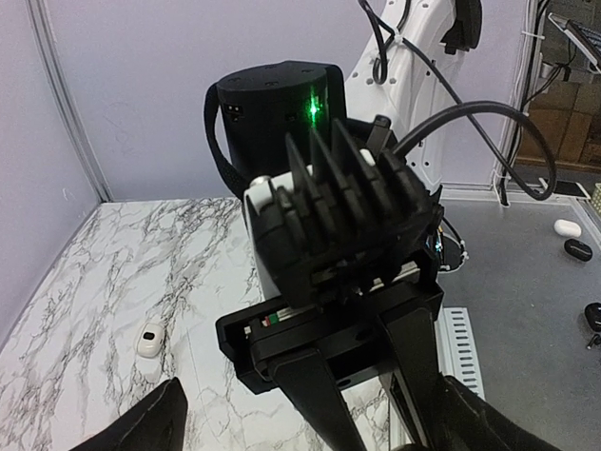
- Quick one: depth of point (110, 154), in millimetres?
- About 723 mm.
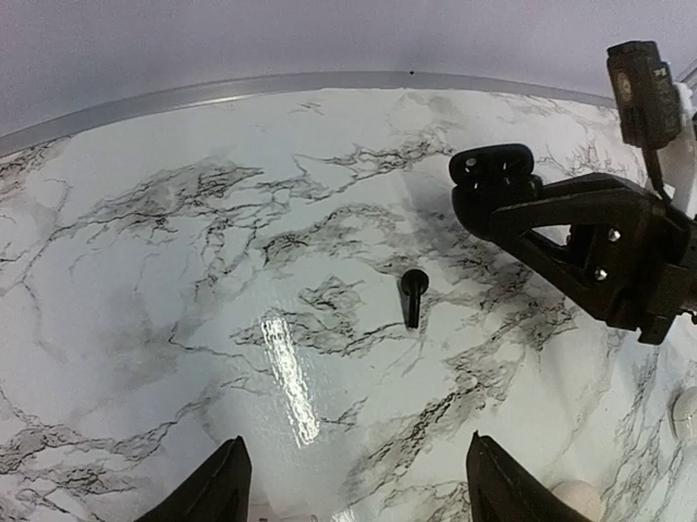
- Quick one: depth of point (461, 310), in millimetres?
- About 213 mm.
